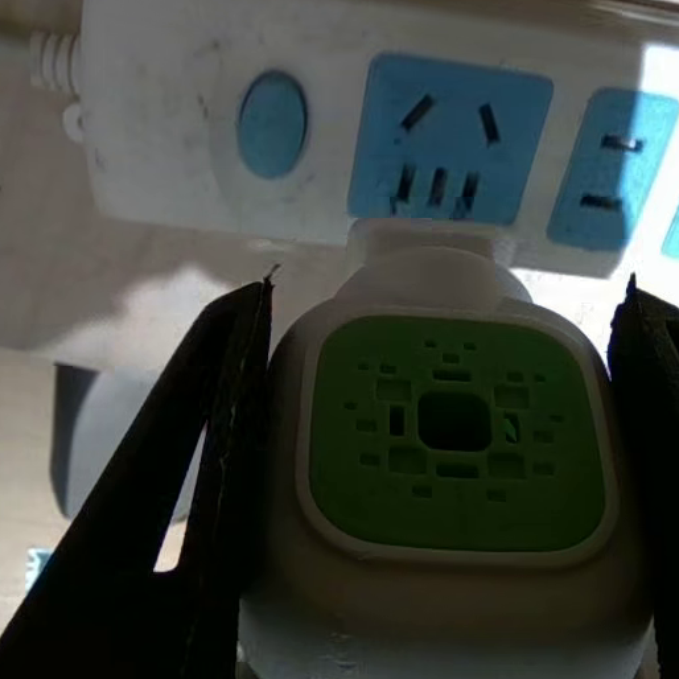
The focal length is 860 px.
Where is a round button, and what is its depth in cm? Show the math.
Pixel: (271, 107)
Opposite edges: (272, 71), (272, 178)
Apparent size = 178 - 71 = 107 px
Actual size ≈ 2.0 cm
Depth = focal length · actual size / apparent size = 860 · 2.0 / 107 = 16.1 cm
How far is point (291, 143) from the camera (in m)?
0.159
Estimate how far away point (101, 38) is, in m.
0.152
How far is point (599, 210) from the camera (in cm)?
16.8
